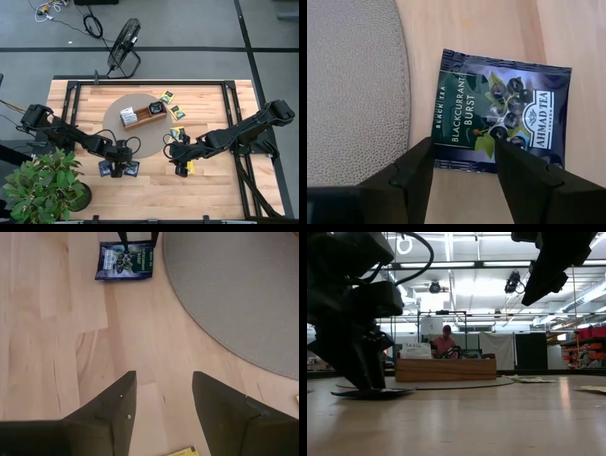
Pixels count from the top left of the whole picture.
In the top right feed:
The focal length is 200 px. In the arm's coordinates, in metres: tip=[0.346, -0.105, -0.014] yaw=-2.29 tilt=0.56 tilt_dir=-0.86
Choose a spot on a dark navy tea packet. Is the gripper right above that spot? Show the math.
Dark navy tea packet: at (500, 112)
Going straight down, the gripper lands at: (464, 149)
Offset right in the picture ≈ 0.017 m
Offset up in the picture ≈ 0.018 m
Picture right, in the arm's axes = (cos(yaw), sin(yaw)) = (cos(-2.29), sin(-2.29)) = (-0.659, -0.752)
Picture up, in the arm's axes = (-sin(yaw), cos(yaw)) = (0.752, -0.659)
Move = offset right * picture right + offset up * picture up = 0.017 * (-0.659, -0.752) + 0.018 * (0.752, -0.659) = (0.002, -0.025) m
New position = tip + move = (0.346, -0.105) + (0.002, -0.025) = (0.348, -0.130) m
Distance to move = sqrt(0.002^2 + (-0.025)^2) = 0.025 m
Lined up (within 0.02 m)? 0.025 >= 0.02, so no
